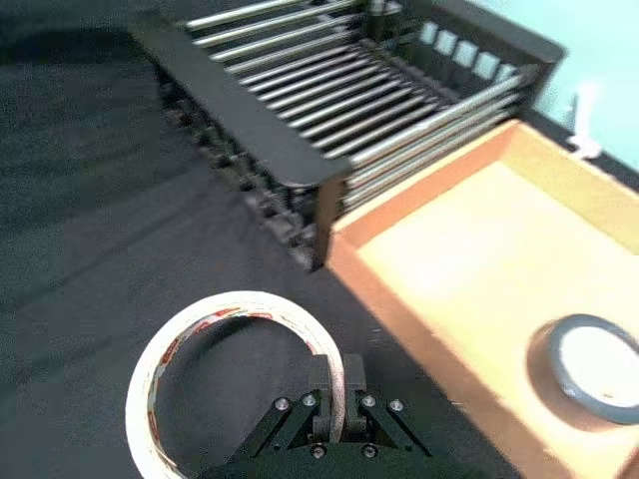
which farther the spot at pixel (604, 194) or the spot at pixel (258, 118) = The spot at pixel (604, 194)
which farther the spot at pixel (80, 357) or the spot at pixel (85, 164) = The spot at pixel (85, 164)
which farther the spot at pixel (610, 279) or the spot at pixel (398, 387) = The spot at pixel (610, 279)
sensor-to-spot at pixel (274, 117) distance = 22.1 cm
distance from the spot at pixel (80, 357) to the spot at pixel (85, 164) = 16.7 cm
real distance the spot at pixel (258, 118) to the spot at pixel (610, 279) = 26.3 cm
